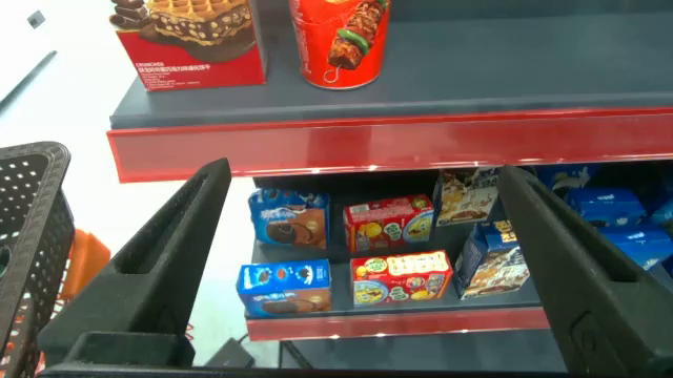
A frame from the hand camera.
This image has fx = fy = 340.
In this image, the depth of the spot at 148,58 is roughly 9.8 inches.
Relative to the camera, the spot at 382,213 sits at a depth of 22.8 inches.
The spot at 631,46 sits 11.9 inches from the camera.
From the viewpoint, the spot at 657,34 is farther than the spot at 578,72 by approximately 2.0 inches.
